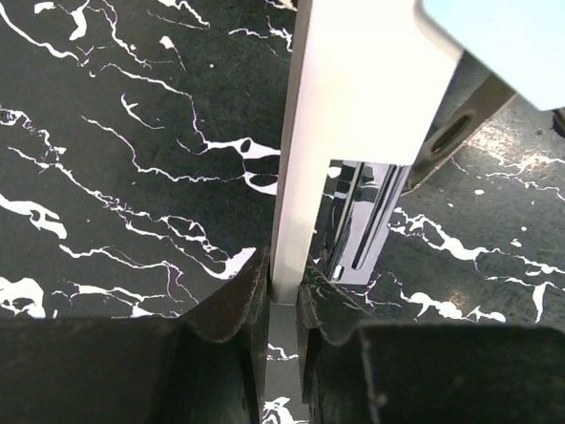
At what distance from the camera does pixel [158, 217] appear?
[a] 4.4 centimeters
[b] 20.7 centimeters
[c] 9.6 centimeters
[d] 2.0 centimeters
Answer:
b
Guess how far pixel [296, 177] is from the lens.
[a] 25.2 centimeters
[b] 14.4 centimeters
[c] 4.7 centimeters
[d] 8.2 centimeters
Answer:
d
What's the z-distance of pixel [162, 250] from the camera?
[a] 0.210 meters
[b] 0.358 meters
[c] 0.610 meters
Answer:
a
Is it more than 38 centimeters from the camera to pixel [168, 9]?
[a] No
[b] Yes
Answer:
a
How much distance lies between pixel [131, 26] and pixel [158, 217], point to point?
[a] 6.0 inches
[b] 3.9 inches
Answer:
b
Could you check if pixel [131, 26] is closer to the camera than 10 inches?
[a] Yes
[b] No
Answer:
a
